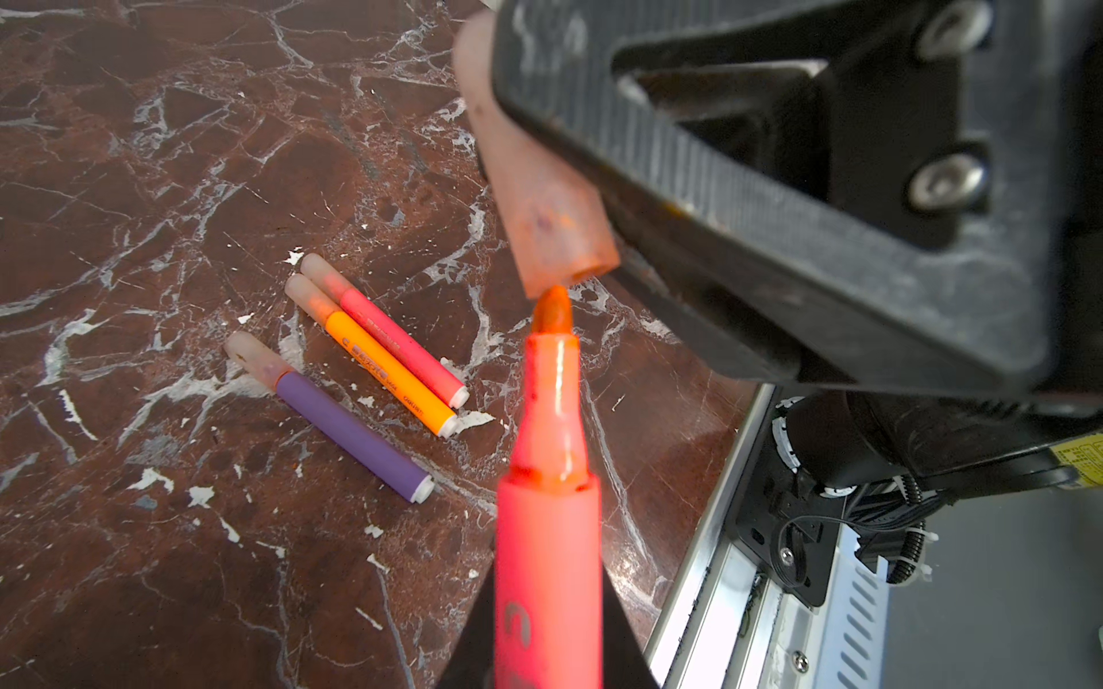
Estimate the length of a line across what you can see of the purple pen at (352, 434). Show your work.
Physical size ≈ 13.5 cm
Edges: (229, 337), (428, 495)
Size in the image = √((428 − 229)² + (495 − 337)²) = 254 px
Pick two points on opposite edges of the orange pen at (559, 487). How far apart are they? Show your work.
Physical size ≈ 1.3 cm
Edges: (498, 487), (599, 487)
Size in the image = 599 − 498 = 101 px
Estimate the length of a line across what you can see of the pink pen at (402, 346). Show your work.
Physical size ≈ 13.5 cm
Edges: (303, 258), (464, 402)
Size in the image = √((464 − 303)² + (402 − 258)²) = 216 px
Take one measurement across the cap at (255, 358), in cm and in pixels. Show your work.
Physical size ≈ 3.6 cm
Edges: (228, 336), (280, 377)
Size in the image = √((280 − 228)² + (377 − 336)²) = 66 px
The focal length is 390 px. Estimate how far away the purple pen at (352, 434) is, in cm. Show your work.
Depth = focal length × physical size / size in the image = 390 × 13.5 / 254 = 20.7 cm
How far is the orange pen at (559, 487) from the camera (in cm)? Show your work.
Depth = focal length × physical size / size in the image = 390 × 1.3 / 101 = 5.0 cm
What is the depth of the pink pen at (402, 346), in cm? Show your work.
Depth = focal length × physical size / size in the image = 390 × 13.5 / 216 = 24.4 cm
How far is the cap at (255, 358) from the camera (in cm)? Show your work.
Depth = focal length × physical size / size in the image = 390 × 3.6 / 66 = 21.3 cm
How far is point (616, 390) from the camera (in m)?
0.283
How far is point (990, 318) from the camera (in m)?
0.050
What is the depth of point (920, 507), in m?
0.269
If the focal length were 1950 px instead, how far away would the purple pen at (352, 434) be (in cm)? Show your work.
Depth = focal length × physical size / size in the image = 1950 × 13.5 / 254 = 103.6 cm
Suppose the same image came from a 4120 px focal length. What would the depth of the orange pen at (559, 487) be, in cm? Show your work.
Depth = focal length × physical size / size in the image = 4120 × 1.3 / 101 = 53.0 cm
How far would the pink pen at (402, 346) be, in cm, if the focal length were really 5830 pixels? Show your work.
Depth = focal length × physical size / size in the image = 5830 × 13.5 / 216 = 364.4 cm
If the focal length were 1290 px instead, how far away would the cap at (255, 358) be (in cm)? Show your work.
Depth = focal length × physical size / size in the image = 1290 × 3.6 / 66 = 70.4 cm
